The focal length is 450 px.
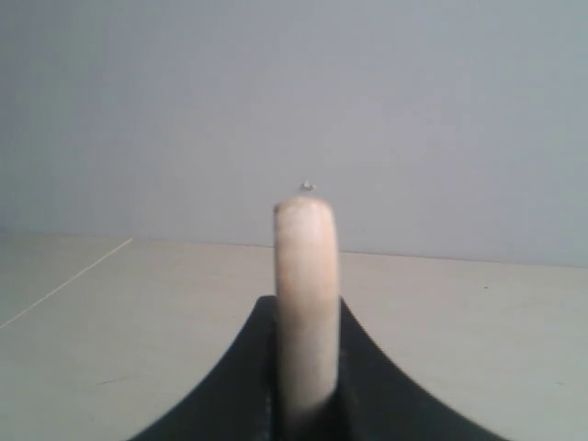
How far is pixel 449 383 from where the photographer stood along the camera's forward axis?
0.479m

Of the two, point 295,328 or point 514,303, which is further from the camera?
point 514,303

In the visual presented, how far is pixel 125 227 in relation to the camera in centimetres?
109.2

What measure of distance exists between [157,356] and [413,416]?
0.641 m

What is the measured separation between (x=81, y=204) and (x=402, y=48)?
899 mm

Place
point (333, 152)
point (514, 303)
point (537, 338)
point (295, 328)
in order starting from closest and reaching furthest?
point (295, 328) < point (537, 338) < point (514, 303) < point (333, 152)

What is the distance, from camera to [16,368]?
2.296 feet

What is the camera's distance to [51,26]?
0.889m

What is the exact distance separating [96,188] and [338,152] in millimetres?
654

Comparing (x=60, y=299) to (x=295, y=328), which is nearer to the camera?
(x=295, y=328)

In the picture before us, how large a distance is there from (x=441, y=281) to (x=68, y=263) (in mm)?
812

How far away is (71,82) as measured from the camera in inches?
37.04

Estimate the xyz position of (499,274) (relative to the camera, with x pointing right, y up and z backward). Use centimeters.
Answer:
(28.2, -9.7, -62.2)

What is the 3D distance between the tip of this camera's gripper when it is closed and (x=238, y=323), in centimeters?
57.0

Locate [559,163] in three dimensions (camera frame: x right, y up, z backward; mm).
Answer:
(320, 48, -547)

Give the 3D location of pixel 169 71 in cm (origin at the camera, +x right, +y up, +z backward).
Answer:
(-21.4, 23.0, -79.3)

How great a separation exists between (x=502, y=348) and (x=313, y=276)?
50.8cm

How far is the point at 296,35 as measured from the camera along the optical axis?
638mm

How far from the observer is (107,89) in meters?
0.897

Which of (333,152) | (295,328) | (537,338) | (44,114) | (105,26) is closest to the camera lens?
(295,328)

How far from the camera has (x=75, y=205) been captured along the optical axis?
3.797 ft

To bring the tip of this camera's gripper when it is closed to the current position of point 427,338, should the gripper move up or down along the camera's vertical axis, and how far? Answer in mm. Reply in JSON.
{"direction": "down", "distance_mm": 128}

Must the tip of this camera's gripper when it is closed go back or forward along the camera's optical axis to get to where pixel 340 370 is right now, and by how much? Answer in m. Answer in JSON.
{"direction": "back", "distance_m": 0.038}

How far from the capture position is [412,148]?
63.4cm

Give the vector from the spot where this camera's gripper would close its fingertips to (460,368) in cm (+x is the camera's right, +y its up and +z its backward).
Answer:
(18.0, -14.5, -37.3)

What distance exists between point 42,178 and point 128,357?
2.353ft

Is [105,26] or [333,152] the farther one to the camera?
[105,26]
